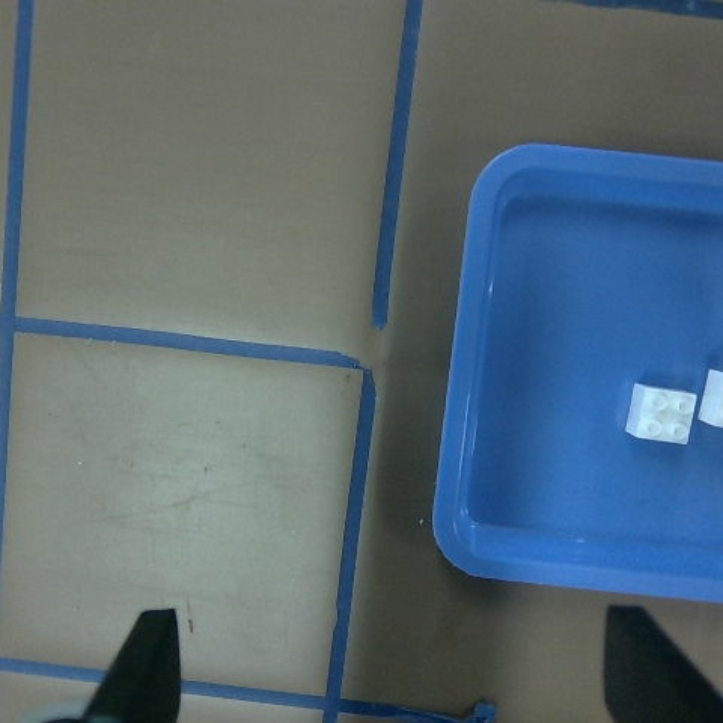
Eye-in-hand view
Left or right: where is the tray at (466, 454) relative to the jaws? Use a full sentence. To reach the tray at (466, 454), the hand has to go right.
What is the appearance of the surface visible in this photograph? The surface is flat and greyish-tan, with strips of blue tape laid across it.
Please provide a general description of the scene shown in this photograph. The photograph shows a flat, greyish-tan surface marked with strips of blue tape that form a grid. On the right is a blue tray with rounded corners, which contains a white toy brick with studs and another white object cut off by the edge of the photo. Dark gripper fingers are visible near the bottom of the photo.
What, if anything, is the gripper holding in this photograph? The gripper does not appear to be holding anything, as there is no object grasped between its fingers.
